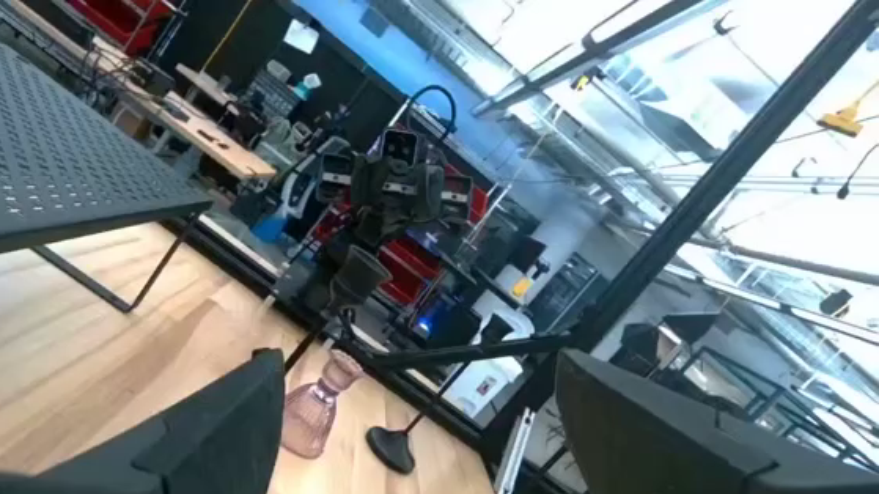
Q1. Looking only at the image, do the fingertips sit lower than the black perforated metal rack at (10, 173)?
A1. yes

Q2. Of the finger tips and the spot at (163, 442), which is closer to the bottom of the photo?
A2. the spot at (163, 442)

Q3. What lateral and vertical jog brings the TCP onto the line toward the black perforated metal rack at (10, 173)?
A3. 19.2 cm left, then 2.4 cm up

